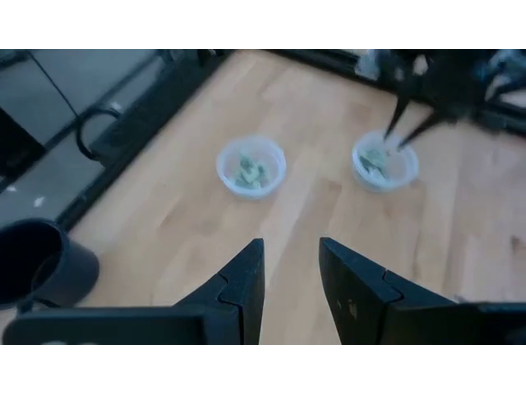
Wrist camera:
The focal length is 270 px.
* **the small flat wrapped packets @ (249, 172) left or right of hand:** Left.
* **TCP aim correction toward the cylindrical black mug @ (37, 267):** 31.9 centimeters to the left and 15.2 centimeters down.
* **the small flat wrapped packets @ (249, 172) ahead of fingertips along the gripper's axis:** 33.2 centimeters.
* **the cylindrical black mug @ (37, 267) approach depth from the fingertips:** 20.5 centimeters.
